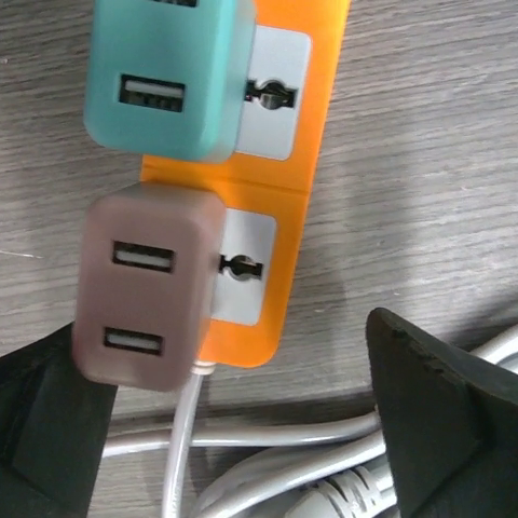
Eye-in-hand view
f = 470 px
1. If the orange power strip at (263, 186) tows the teal plug at (171, 45) behind it, which way is the pair heading in the image, right or left?
right
2. Which way would a fan aimed from the orange power strip at (263, 186) at the teal plug at (171, 45) push the air, left or right as seen by the camera?
left
3. Of the statements the teal plug at (171, 45) is nearer or the orange power strip at (263, 186) is nearer, regarding closeness to the lens, which one holds?
the teal plug is nearer
4. Would the orange power strip at (263, 186) need a longer hook than the teal plug at (171, 45) to pull it in to the camera?
yes
